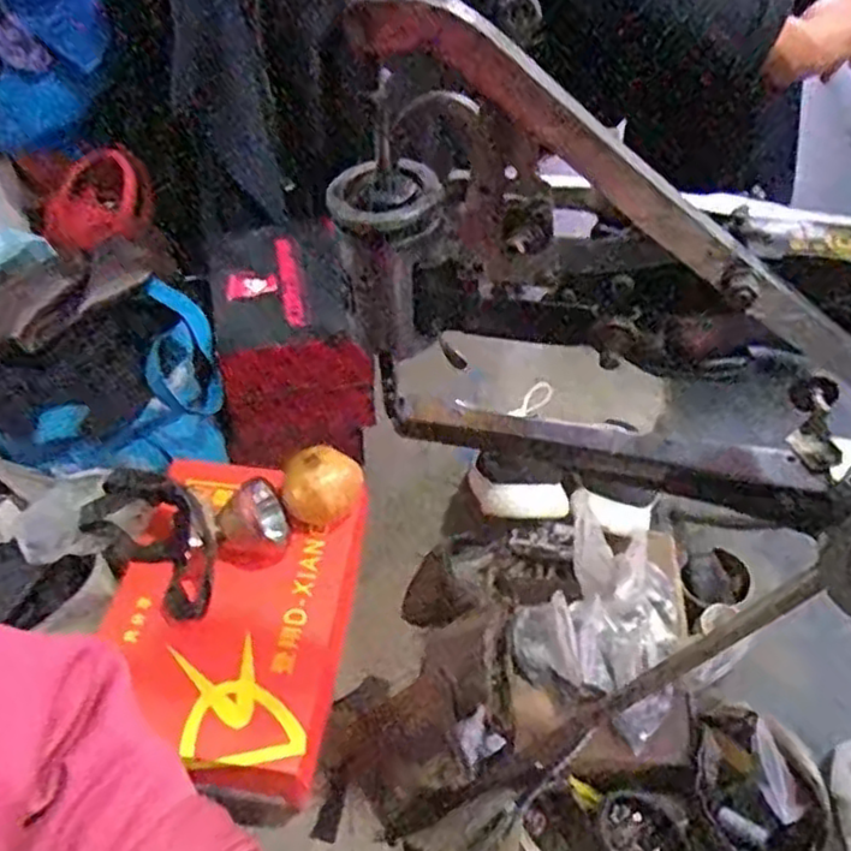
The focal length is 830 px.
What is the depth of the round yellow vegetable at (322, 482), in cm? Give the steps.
Opposite edges: (320, 444), (320, 530)
Real span ≈ 8.6 cm
Span in pixels = 530 - 444 = 86 px
Depth = focal length × real span / span in pixels = 830 × 8.6 / 86 = 83.0 cm
